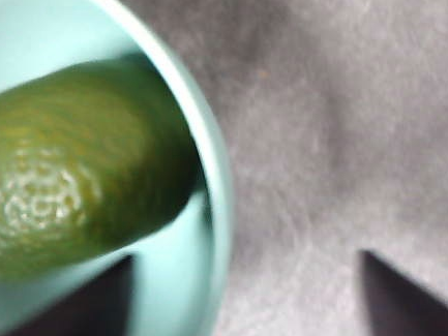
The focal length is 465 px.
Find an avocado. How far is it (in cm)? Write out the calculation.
Pixel: (52, 186)
Edges: (25, 82), (90, 258)
Size in pixels = sqrt((90 - 25)**2 + (258 - 82)**2) = 188 px
Real size ~ 4.3 cm
Distance from the camera = focal length * real size / size in pixels = 465 * 4.3 / 188 = 10.6 cm
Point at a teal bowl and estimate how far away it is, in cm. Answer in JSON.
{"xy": [217, 207], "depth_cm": 9.2}
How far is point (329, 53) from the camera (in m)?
0.139
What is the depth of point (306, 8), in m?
0.139
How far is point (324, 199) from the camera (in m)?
0.145
